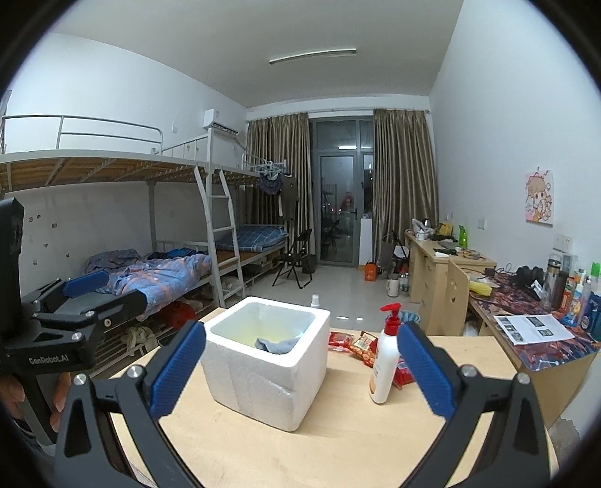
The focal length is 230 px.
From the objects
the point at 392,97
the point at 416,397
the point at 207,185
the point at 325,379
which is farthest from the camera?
the point at 392,97

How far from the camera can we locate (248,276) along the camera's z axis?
306.6cm

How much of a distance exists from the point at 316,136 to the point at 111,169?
10.563ft

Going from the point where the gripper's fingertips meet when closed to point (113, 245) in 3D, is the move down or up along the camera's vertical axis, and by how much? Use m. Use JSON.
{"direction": "up", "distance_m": 0.141}

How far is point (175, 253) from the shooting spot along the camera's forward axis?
194.3cm

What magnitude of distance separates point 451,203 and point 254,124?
351.1cm

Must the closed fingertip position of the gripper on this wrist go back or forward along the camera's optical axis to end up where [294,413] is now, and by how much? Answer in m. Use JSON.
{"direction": "forward", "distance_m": 0.145}

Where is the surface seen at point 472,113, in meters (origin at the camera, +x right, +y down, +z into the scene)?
(1.615, -1.336, 1.395)

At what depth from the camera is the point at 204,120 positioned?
2.746m

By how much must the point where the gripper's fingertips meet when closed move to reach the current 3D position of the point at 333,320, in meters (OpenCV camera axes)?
(0.311, 0.577, 1.996)

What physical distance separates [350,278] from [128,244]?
2928 millimetres

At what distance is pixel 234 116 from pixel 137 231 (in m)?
2.648

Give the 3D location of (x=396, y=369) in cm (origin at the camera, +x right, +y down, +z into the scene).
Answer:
(19.1, 22.8, 39.0)

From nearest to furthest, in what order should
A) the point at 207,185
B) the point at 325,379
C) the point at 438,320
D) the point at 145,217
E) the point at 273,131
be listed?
the point at 325,379 < the point at 438,320 < the point at 207,185 < the point at 145,217 < the point at 273,131

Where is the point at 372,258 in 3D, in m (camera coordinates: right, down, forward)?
(1.155, 0.039, 3.627)

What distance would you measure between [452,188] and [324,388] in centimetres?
287.6

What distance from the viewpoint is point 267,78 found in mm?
2667

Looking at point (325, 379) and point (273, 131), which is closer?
point (325, 379)

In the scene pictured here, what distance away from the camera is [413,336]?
0.091 m

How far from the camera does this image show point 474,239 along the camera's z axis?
1.725 m

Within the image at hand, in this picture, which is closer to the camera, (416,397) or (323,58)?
(416,397)

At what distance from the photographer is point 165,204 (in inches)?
95.19

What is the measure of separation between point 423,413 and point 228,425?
0.341 m

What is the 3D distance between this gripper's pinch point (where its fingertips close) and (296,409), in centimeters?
23.8

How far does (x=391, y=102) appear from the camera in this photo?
116.00 inches

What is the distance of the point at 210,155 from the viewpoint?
5.959 ft
